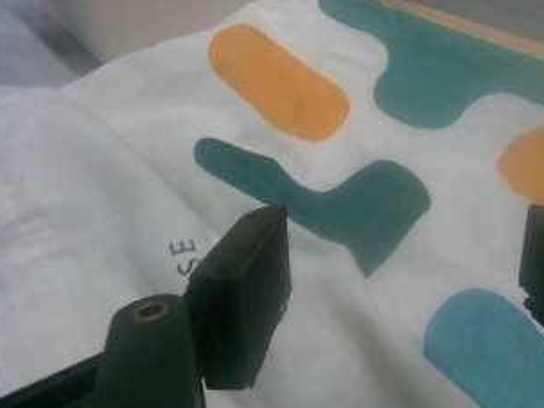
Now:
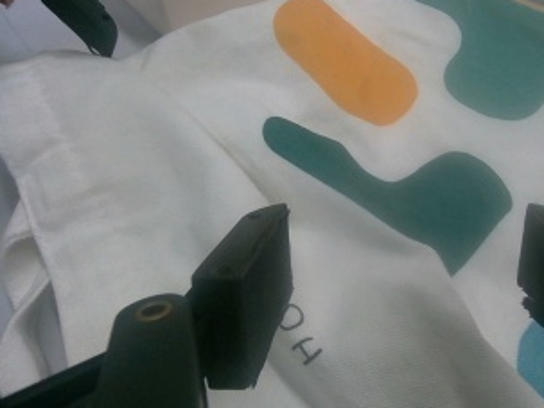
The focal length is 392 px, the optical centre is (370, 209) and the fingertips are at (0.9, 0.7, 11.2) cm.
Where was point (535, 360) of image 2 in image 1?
[441, 340]
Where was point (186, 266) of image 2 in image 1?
[119, 283]
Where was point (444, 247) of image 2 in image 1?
[366, 247]
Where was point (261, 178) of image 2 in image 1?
[191, 196]
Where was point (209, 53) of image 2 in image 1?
[145, 81]
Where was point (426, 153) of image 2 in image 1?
[355, 164]
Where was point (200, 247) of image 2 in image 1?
[131, 263]
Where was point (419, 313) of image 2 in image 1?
[340, 313]
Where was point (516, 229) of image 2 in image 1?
[433, 226]
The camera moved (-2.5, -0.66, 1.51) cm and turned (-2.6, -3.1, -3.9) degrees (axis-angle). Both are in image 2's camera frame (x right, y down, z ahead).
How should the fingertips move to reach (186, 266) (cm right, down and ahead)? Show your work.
In image 1: (119, 283)
Lens distortion: small
With the camera's turn undone = (119, 283) rotated by (2.6, 3.1, 3.9) degrees = (146, 247)
Shift in x = 146 − 186 = -40 px
Pixels from centre = 146 − 370 = -224 px
Depth = (focal length × move right − pixels from centre × move ahead) / shift = (392 × (-2.5) − (-224) × 1.51) / (-40) = (-980 − (-338.24)) / (-40) = -641.76 / (-40) = 16.0 cm
Right of the camera = (x − centre x) × depth / focal length = (186 − 370) × 16.0 / 392 = -7.5 cm
Down from the camera = (y − centre y) × depth / focal length = (266 − 209) × 16.0 / 392 = 2.3 cm
Offset = (right, down, depth) − fingertips = (-7.5, 2.3, 16.0) − (0.9, 0.7, 11.2) = (-8.4, 1.6, 4.8) cm
Between the fingers? no
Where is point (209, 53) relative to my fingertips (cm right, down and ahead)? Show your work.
In image 1: (145, 81)
Lens distortion: small
With the camera's turn undone = (145, 81) rotated by (2.6, 3.1, 3.9) degrees = (179, 51)
Shift in x = 179 − 209 = -30 px
Pixels from centre = 179 − 370 = -191 px
Depth = (focal length × move right − pixels from centre × move ahead) / shift = (392 × (-2.5) − (-191) × 1.51) / (-30) = (-980 − (-288.41)) / (-30) = -691.59 / (-30) = 23.1 cm
Right of the camera ≈ -9.6 cm
Down from the camera ≈ -9.3 cm
Offset = (right, down, depth) − fingertips = (-9.6, -9.3, 23.1) − (0.9, 0.7, 11.2) = (-10.5, -10.0, 11.9) cm
Between the fingers? no
